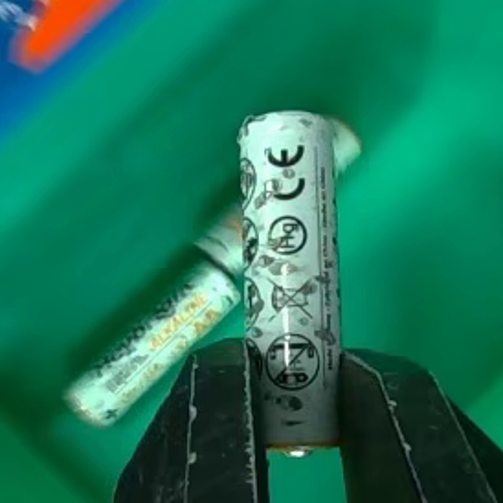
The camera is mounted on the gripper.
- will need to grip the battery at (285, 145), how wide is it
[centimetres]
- about 1.4 cm
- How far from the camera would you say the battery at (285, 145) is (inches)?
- about 4.4 in
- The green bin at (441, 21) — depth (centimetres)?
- about 15.1 cm
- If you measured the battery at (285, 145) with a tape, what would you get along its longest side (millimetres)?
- about 52 mm
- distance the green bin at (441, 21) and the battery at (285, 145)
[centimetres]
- about 6.5 cm
